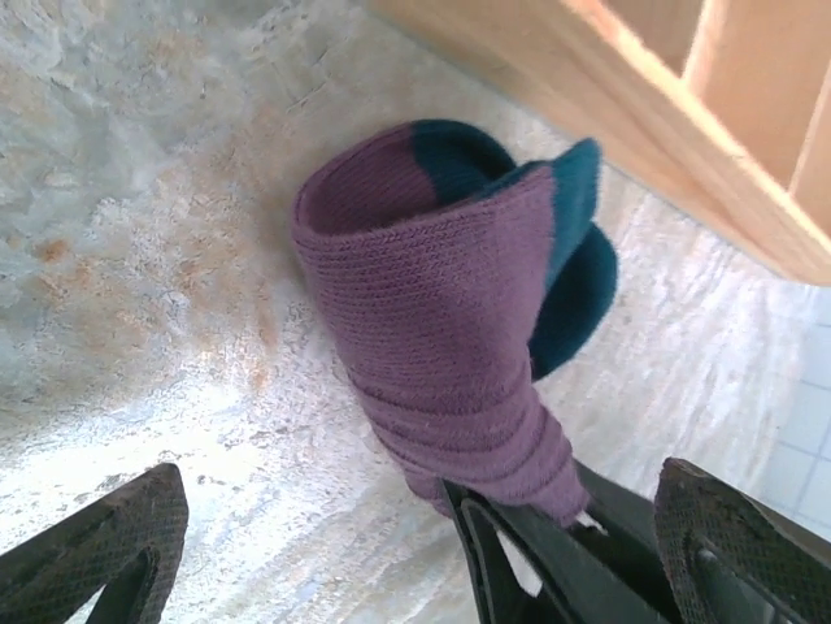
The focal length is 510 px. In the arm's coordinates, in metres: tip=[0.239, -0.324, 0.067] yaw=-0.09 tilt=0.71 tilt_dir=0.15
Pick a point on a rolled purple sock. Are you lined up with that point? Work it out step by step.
Rolled purple sock: at (435, 306)
Spot straight below the gripper: (280, 382)
Error right in the picture ≈ 0.017 m
Error up in the picture ≈ 0.029 m
Picture right, in the arm's axes = (cos(yaw), sin(yaw)) = (cos(-0.09), sin(-0.09)) = (0.996, -0.090)
Picture up, in the arm's axes = (-sin(yaw), cos(yaw)) = (0.090, 0.996)
Move = error right · picture right + error up · picture up = 0.017 · (0.996, -0.090) + 0.029 · (0.090, 0.996) = (0.020, 0.027) m
Goal = tip + move = (0.239, -0.324) + (0.020, 0.027) = (0.259, -0.297) m
Distance to move = √(0.020² + 0.027²) = 0.034 m
Lined up (within 0.02 m)? 0.034 ≥ 0.02, so no
